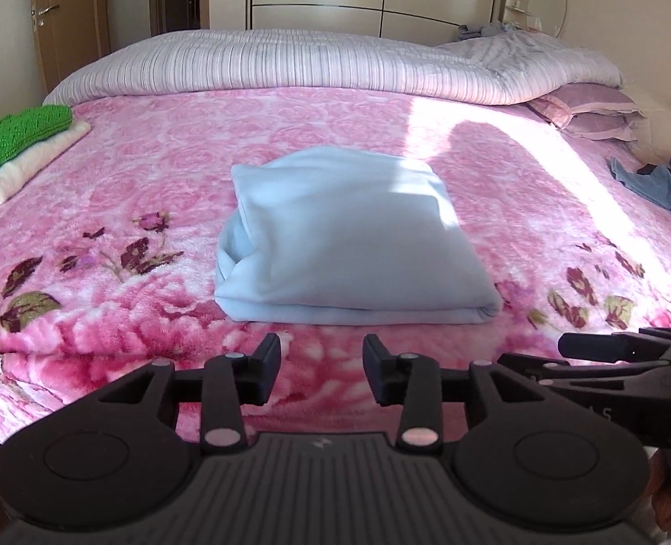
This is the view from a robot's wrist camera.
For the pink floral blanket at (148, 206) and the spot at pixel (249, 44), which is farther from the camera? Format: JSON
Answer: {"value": "spot at pixel (249, 44)"}
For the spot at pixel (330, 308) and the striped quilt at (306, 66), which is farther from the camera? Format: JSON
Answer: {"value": "striped quilt at (306, 66)"}
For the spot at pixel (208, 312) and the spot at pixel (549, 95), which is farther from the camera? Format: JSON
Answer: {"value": "spot at pixel (549, 95)"}
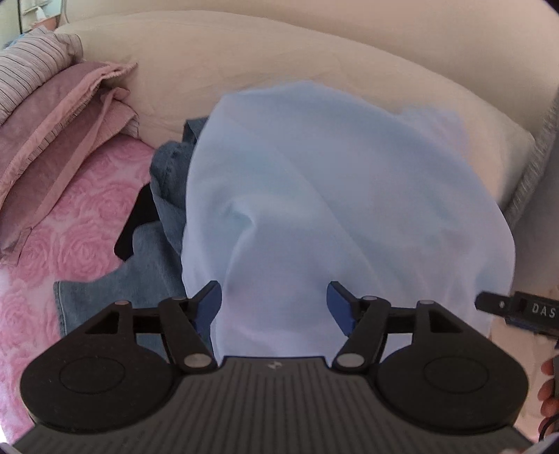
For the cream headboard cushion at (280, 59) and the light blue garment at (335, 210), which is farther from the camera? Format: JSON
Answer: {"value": "cream headboard cushion"}
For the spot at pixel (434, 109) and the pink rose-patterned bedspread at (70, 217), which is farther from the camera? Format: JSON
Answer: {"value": "pink rose-patterned bedspread at (70, 217)"}
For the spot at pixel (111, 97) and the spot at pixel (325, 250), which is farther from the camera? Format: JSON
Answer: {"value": "spot at pixel (111, 97)"}
